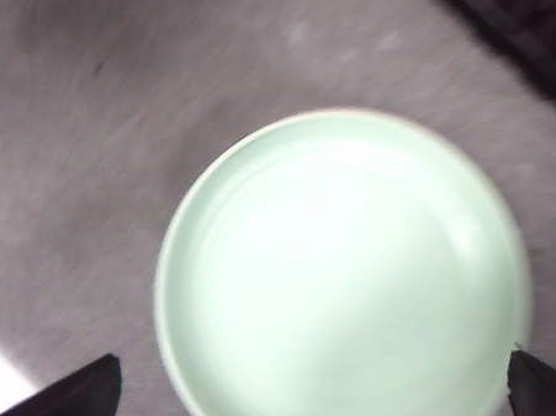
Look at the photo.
pixel 44,265 distance to camera: 32.8 cm.
how much farther pixel 524,232 is than pixel 506,344: 4.9 cm.
pixel 524,232 → pixel 469,191 length: 5.8 cm.
range to pixel 441,382: 30.6 cm.
camera-to-pixel 21,69 distance: 35.8 cm.
viewer distance to pixel 469,191: 32.1 cm.
distance pixel 453,37 to pixel 44,265: 29.7 cm.
